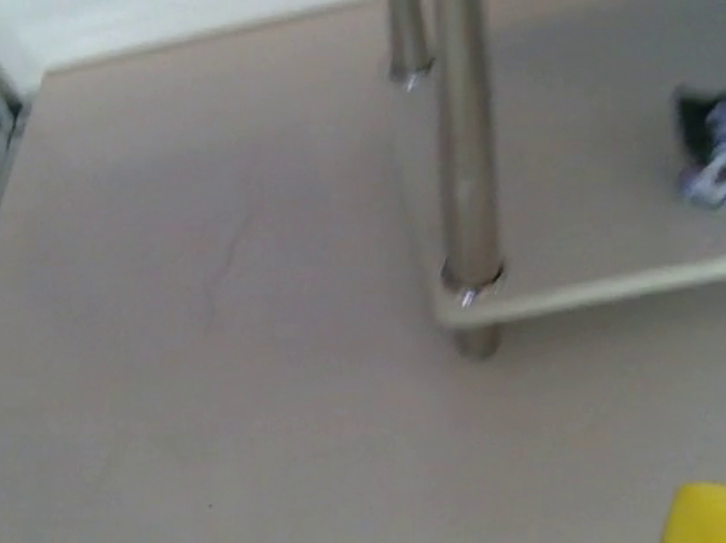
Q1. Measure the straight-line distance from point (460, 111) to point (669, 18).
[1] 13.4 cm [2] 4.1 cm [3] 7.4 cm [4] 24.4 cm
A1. [4] 24.4 cm

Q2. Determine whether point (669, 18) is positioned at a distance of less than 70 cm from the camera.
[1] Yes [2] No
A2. [1] Yes

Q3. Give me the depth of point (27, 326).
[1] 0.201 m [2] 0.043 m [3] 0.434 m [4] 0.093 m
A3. [3] 0.434 m

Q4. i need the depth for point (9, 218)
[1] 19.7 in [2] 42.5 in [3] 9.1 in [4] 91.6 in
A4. [1] 19.7 in

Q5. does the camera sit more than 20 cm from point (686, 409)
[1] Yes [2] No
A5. [1] Yes

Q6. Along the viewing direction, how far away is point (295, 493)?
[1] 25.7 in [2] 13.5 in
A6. [2] 13.5 in

